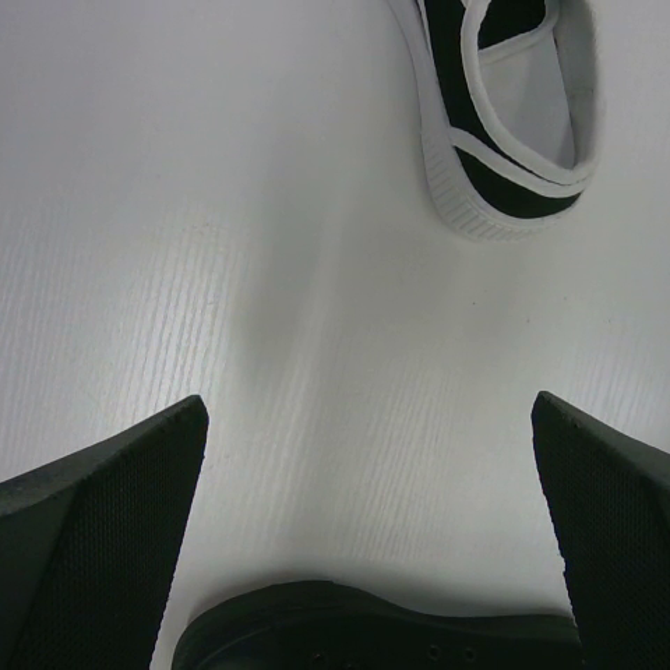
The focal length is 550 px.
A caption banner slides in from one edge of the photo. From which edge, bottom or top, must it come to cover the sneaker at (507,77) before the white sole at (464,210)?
Top.
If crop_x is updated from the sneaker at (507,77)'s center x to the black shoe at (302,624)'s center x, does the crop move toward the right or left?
Left.
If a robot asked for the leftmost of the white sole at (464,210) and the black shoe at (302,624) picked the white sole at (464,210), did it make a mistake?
Yes.
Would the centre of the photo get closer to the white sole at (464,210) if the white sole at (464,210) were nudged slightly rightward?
No.
